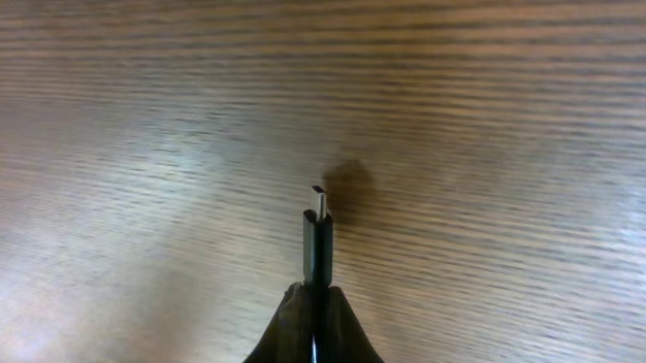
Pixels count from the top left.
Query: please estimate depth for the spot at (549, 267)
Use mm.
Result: approx. 80 millimeters
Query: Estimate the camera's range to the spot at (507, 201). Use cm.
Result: approx. 7.6 centimeters
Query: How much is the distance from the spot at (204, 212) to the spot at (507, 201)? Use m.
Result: approx. 0.090 meters
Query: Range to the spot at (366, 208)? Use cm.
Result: approx. 9.0 centimeters
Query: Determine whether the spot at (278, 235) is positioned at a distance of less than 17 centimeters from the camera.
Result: yes
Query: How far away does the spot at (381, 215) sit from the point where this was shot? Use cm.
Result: approx. 8.9 centimeters
